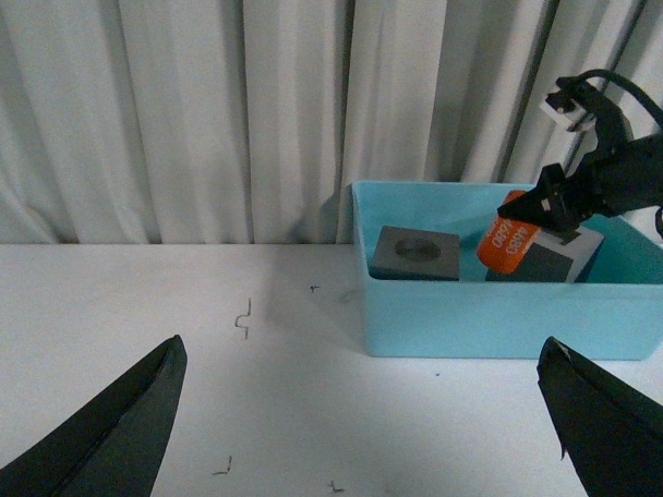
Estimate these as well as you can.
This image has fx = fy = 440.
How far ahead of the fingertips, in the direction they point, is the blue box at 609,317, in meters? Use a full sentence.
Along the gripper's pointing direction, the blue box at 609,317 lies ahead of the fingertips by 0.248 m.
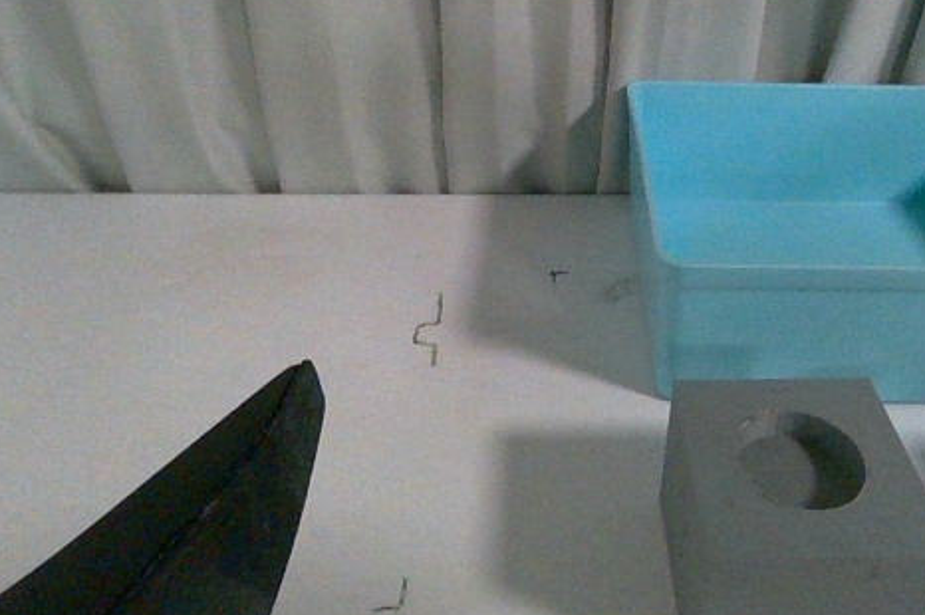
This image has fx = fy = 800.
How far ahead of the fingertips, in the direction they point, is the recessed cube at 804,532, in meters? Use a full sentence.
Along the gripper's pointing direction, the recessed cube at 804,532 lies ahead of the fingertips by 0.111 m.
